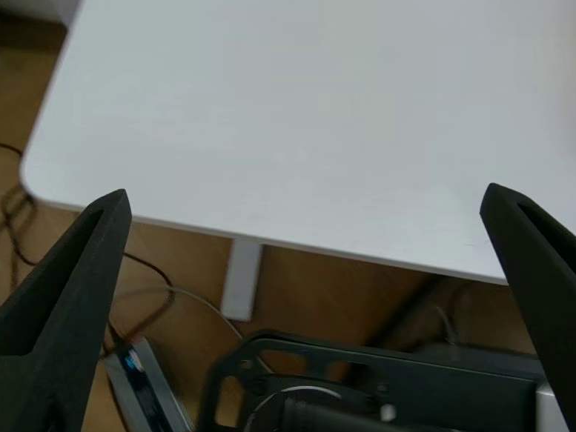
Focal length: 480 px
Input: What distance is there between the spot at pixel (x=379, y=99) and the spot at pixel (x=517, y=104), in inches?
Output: 4.7 in
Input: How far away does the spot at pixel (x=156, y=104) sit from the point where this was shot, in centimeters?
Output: 39.0 cm
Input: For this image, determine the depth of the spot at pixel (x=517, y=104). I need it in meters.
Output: 0.408 m
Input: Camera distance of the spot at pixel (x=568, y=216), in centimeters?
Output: 38.1 cm
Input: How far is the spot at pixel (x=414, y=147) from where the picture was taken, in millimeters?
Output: 391 mm
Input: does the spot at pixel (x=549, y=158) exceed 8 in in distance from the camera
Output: Yes
